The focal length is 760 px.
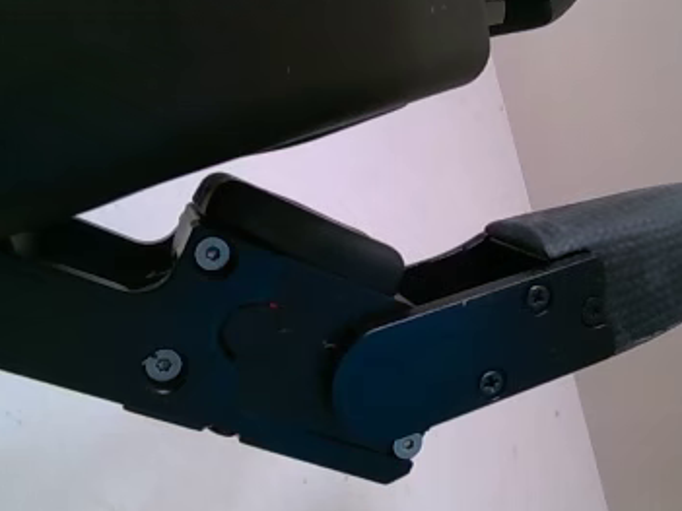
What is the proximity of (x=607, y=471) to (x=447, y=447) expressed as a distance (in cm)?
39.7

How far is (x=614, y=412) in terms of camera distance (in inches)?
29.28

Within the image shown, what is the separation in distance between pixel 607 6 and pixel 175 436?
0.532 m

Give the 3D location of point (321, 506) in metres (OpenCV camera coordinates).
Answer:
(-0.008, 0.109, 0.336)

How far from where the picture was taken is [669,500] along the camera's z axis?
75.4 centimetres

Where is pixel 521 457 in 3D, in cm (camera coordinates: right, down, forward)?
(13.5, 15.0, 55.8)

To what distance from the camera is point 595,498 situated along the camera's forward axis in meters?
0.710

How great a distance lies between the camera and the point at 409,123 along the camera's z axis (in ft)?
1.659

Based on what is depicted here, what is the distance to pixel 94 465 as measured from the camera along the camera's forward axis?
241mm

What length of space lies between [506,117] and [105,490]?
0.539 meters

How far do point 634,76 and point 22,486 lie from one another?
0.583 meters

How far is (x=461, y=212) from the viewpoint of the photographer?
1.818 ft

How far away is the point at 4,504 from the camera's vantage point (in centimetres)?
21.5

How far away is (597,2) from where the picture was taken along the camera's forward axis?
0.629 metres

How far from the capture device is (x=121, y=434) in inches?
9.93

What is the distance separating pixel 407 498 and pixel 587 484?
36.1 cm

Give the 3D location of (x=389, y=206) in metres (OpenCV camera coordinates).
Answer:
(0.030, -0.029, 0.456)

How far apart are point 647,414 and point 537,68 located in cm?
35.7

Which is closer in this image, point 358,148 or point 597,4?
point 358,148
